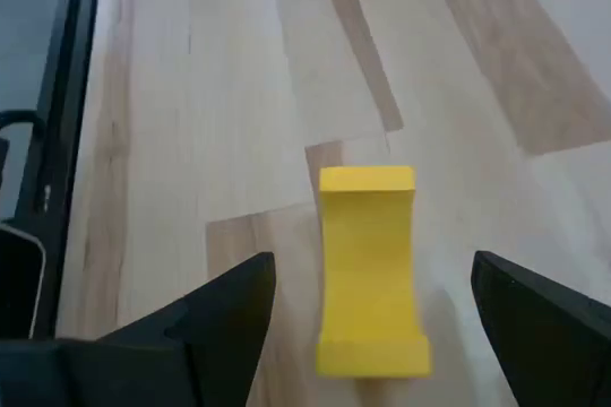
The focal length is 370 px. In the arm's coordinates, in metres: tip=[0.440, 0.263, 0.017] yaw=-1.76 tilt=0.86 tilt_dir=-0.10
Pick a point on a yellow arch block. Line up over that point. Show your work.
Yellow arch block: at (379, 351)
Going straight down, the gripper lands at: (376, 278)
Error right in the picture: about 0.000 m
Error up in the picture: about -0.023 m
Picture right, in the arm's axes = (cos(yaw), sin(yaw)) = (cos(-1.76), sin(-1.76)) = (-0.188, -0.982)
Picture up, in the arm's axes = (-sin(yaw), cos(yaw)) = (0.982, -0.188)
Move = error right * picture right + error up * picture up = 0.000 * (-0.188, -0.982) + (-0.023) * (0.982, -0.188) = (-0.023, 0.004) m
Goal = tip + move = (0.440, 0.263) + (-0.023, 0.004) = (0.417, 0.267) m
Distance to move = sqrt((-0.023)^2 + 0.004^2) = 0.023 m
Lined up to begin with (within 0.02 m)? 0.023 >= 0.02, so no
